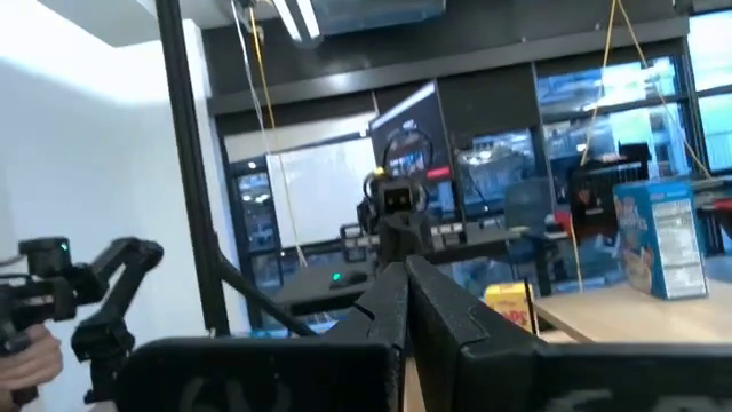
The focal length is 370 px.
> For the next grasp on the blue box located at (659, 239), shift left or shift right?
Right.
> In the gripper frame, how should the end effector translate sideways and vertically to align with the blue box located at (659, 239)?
11.3in right and 4.4in down.
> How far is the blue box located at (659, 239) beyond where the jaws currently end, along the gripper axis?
9.8in.
